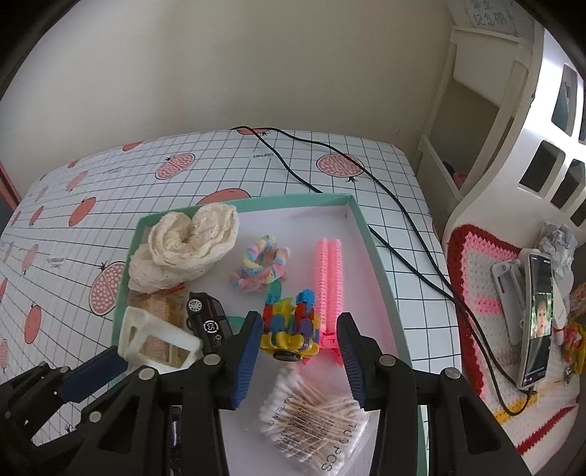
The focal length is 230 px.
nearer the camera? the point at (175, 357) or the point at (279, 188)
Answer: The point at (175, 357) is closer to the camera.
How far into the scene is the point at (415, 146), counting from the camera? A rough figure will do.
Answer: About 408 mm.
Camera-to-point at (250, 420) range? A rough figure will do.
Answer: Roughly 134 mm.
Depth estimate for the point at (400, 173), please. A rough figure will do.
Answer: Close to 301 mm.
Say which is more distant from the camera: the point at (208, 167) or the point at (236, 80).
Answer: The farther one is the point at (236, 80).
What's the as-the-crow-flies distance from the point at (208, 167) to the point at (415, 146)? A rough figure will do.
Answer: The distance is about 428 mm.
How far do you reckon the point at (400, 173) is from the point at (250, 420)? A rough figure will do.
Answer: I'd say 356 mm.
